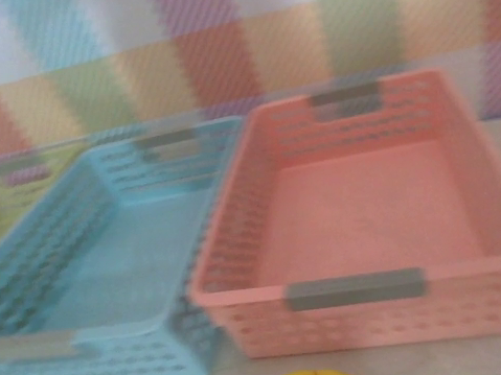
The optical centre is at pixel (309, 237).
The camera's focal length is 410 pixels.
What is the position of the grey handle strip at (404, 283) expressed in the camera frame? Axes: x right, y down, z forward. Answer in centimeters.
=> (5.1, 2.5, 22.4)
